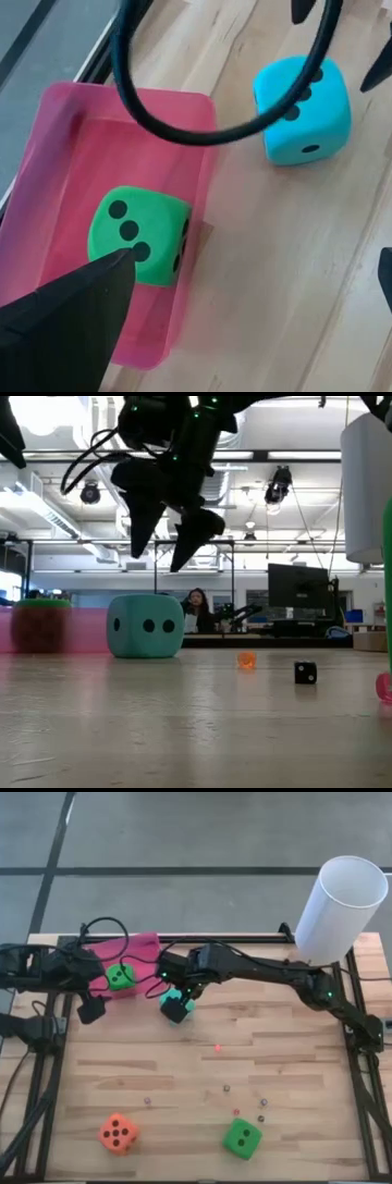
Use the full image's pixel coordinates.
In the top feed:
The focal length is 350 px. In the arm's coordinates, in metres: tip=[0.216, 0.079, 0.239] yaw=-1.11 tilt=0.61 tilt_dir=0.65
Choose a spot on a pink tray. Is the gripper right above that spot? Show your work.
Pink tray: at (72, 141)
Spot straight below the gripper: (273, 280)
Gap right in the picture ≈ -0.230 m
Gap up in the picture ≈ 0.161 m
Picture right, in the arm's axes = (cos(yaw), sin(yaw)) = (cos(-1.11), sin(-1.11)) = (0.445, -0.896)
Picture up, in the arm's axes = (-sin(yaw), cos(yaw)) = (0.896, 0.445)
Move = gap right × picture right + gap up × picture up = -0.230 × (0.445, -0.896) + 0.161 × (0.896, 0.445) = (0.042, 0.278) m
New position = tip + move = (0.216, 0.079) + (0.042, 0.278) = (0.258, 0.357) m
Distance to move = √(0.042² + 0.278²) = 0.281 m
Lined up (within 0.02 m)? 0.281 ≥ 0.02, so no
